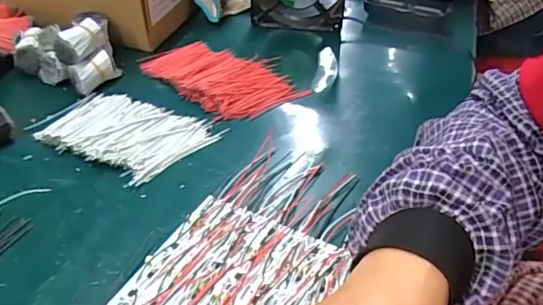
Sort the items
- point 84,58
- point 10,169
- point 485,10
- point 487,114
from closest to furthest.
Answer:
point 487,114, point 10,169, point 84,58, point 485,10

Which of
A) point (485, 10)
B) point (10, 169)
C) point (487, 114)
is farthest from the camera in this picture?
point (485, 10)

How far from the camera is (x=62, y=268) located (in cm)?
34.7

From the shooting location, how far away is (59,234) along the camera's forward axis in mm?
371

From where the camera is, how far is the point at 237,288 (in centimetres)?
32.6

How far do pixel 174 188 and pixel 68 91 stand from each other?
0.669 feet

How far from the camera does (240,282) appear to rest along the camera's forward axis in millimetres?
329

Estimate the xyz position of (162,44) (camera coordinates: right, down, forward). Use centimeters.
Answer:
(-13.3, -13.1, 60.1)

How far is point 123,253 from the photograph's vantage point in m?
0.357

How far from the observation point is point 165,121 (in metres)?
0.471

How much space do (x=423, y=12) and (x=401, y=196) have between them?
45.6 cm

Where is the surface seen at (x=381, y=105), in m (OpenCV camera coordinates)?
(0.114, -0.049, 0.513)

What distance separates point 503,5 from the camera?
104.4 cm

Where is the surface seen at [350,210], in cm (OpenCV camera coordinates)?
(6.1, 4.6, 38.8)

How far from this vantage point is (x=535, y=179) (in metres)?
0.305

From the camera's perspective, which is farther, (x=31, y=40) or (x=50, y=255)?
(x=31, y=40)

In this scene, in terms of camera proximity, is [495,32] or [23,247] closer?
[23,247]

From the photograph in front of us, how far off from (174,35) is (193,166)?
0.253 metres

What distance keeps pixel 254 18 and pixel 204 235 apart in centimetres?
37.5

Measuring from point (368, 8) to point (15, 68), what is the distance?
43.8 cm

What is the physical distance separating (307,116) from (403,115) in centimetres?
9.7

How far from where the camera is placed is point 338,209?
1.273 feet

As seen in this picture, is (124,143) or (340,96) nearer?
(124,143)
